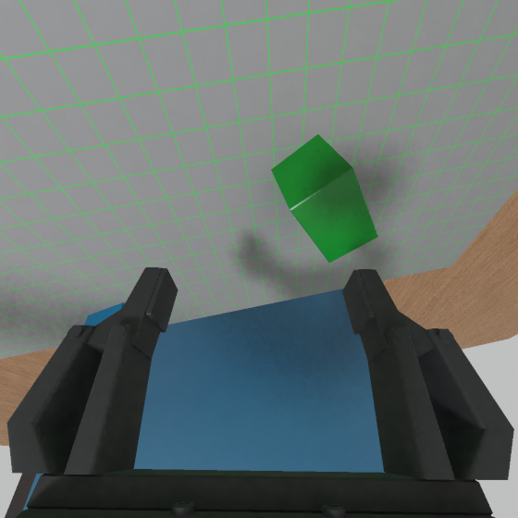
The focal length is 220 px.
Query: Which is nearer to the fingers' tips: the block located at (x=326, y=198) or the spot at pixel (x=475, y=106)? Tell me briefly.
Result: I'd say the block located at (x=326, y=198).
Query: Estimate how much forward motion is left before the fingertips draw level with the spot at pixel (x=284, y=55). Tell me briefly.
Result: 4.0 inches forward.
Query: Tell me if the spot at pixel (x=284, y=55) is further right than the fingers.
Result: Yes
